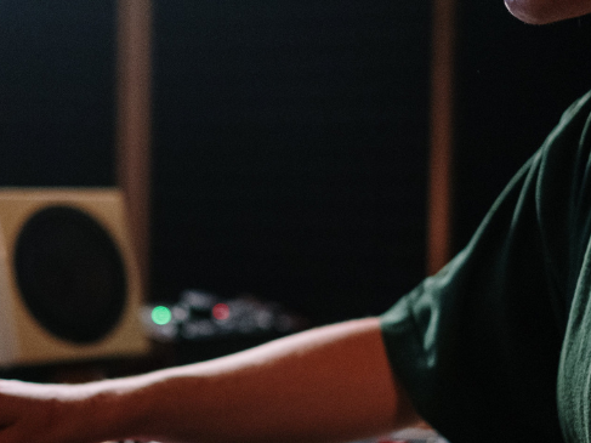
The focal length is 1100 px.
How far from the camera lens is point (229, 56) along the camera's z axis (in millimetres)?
2524

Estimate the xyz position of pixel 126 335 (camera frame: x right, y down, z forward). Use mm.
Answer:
(-252, 171, 1624)

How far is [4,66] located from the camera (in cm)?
250

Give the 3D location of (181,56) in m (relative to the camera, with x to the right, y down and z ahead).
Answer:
(-0.26, -0.38, 2.54)

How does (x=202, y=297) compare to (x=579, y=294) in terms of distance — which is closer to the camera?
(x=579, y=294)

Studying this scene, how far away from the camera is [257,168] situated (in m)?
2.51

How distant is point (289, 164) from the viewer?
249 cm

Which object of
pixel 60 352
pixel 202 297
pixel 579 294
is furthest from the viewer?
pixel 202 297

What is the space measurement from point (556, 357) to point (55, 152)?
5.56 ft

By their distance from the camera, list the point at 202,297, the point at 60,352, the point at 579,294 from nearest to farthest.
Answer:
the point at 579,294
the point at 60,352
the point at 202,297

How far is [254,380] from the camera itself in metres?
1.07

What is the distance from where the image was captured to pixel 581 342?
925 millimetres

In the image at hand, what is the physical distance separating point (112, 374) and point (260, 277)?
967mm

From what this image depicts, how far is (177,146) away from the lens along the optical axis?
255cm

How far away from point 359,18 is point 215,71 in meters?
0.35

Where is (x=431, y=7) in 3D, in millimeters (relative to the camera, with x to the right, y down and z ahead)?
(287, -452, 2385)

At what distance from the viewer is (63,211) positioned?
1.64 metres

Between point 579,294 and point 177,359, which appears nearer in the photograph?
point 579,294

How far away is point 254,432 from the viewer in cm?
106

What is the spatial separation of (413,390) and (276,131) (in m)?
1.49

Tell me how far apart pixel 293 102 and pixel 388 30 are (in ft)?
0.86

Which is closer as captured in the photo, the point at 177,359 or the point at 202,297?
the point at 177,359

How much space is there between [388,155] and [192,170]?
0.46m
